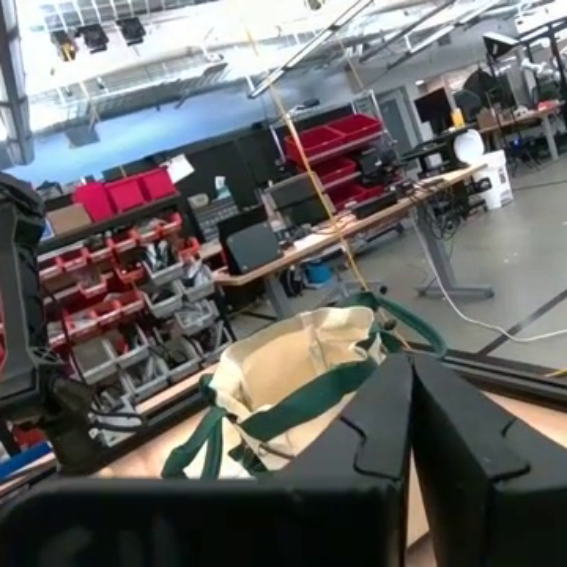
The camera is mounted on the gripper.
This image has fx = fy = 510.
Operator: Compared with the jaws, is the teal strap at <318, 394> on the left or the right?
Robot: Easy: left.
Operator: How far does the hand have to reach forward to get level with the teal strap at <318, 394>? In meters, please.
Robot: 0.169 m along the approach axis.
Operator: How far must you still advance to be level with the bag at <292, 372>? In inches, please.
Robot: Approx. 12.3 in.
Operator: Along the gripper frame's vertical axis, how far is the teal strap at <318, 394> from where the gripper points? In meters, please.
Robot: Move 0.113 m down.
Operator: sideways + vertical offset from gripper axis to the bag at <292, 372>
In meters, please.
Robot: Move 0.069 m left and 0.181 m down.
